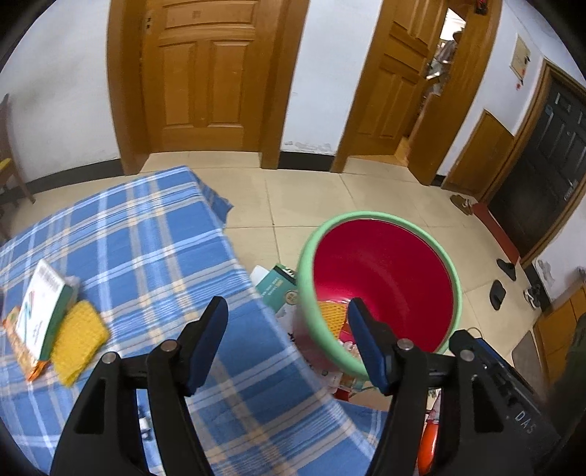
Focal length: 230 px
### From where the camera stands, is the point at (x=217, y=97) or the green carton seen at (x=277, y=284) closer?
the green carton seen at (x=277, y=284)

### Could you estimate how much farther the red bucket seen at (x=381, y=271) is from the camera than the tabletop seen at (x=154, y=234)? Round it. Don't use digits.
seventeen centimetres

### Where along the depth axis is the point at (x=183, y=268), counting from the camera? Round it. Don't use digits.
twenty-one centimetres

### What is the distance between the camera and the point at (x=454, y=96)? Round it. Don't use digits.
one hundred eight centimetres

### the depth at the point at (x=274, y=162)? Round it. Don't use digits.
one hundred twenty-eight centimetres

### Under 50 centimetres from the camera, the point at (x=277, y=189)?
nope

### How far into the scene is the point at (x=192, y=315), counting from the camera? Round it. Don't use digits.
eighteen centimetres

